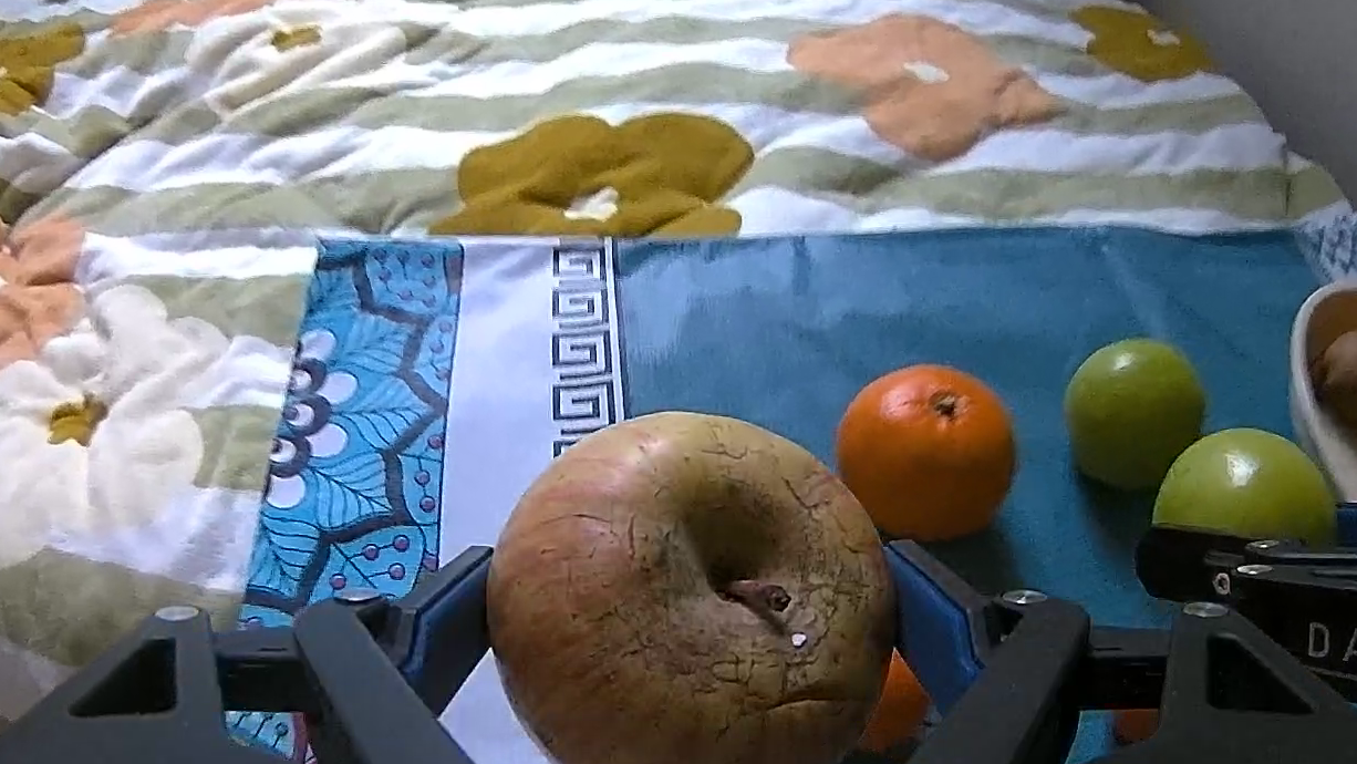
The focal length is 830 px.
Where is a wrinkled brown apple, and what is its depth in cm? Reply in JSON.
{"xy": [690, 601], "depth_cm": 11.5}
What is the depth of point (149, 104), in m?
0.747
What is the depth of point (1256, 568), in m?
0.133
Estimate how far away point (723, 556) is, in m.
0.123
